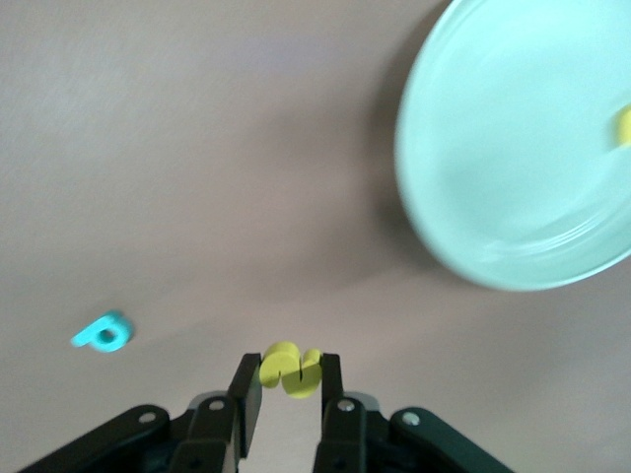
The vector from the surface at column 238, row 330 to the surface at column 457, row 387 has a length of 18.2 cm.
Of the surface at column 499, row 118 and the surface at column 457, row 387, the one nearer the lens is the surface at column 499, row 118.
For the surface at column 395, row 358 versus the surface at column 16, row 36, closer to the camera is the surface at column 16, row 36.
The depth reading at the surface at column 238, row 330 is 26.7 cm.
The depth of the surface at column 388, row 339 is 28.2 cm.
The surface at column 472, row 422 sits 32.0 cm from the camera.
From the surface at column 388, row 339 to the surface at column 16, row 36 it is 28.7 cm.
